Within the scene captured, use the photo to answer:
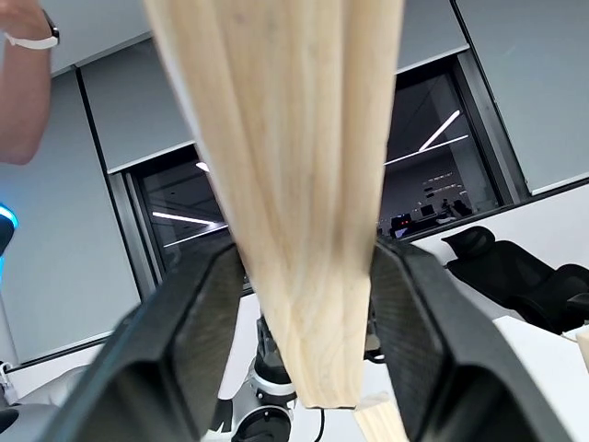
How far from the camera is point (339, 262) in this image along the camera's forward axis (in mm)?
87

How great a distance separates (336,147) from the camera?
68 millimetres

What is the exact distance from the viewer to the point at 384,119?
6.6 cm

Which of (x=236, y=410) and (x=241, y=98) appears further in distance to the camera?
(x=236, y=410)

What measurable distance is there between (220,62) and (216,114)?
0.035 ft

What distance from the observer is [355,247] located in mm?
83

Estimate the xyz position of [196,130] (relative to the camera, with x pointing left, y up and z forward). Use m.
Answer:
(0.025, 0.025, 0.068)

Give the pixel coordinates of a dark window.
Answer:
(433,166)

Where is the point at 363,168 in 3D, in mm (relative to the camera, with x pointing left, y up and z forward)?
(-16, 16, 71)

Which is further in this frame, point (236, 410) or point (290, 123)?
point (236, 410)

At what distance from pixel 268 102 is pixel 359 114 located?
21 mm

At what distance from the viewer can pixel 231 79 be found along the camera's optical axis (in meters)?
0.062

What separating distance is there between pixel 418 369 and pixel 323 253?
38 mm

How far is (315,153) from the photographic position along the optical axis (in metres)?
0.069

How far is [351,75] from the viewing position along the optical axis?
0.062 m

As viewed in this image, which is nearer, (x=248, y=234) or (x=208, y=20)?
(x=208, y=20)

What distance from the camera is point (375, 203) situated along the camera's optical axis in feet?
0.249
